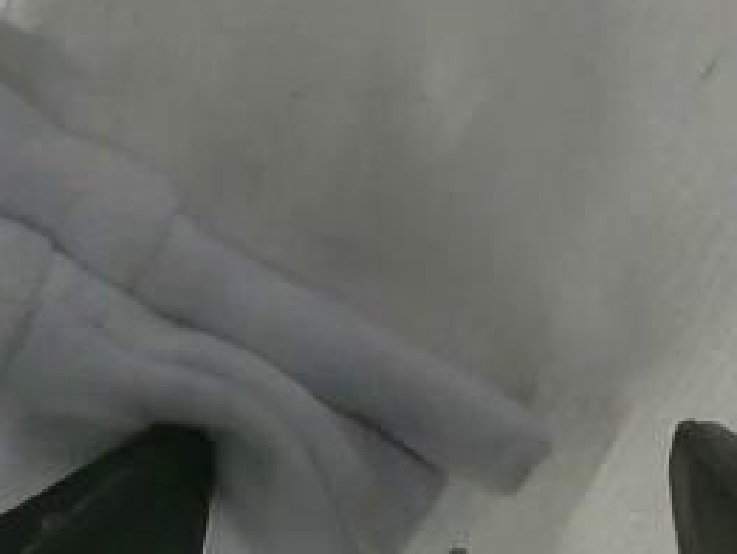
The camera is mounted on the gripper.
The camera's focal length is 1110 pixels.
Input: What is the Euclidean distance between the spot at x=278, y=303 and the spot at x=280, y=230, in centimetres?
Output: Somewhere around 1.0 centimetres.
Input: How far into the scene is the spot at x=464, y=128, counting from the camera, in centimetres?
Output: It's 14.2 centimetres away.
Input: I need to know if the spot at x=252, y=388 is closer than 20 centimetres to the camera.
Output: yes
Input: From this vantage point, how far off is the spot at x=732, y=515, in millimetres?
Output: Looks like 107 millimetres.
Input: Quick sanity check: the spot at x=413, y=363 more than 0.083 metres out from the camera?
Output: yes
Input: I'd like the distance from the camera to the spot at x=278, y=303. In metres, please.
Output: That's 0.147 metres.
